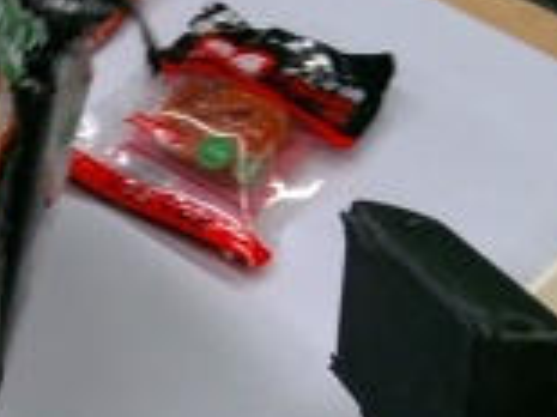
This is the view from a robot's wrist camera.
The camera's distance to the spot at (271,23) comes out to 46 centimeters.
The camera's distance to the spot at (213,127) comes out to 36 centimeters.
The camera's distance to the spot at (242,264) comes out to 33 centimeters.
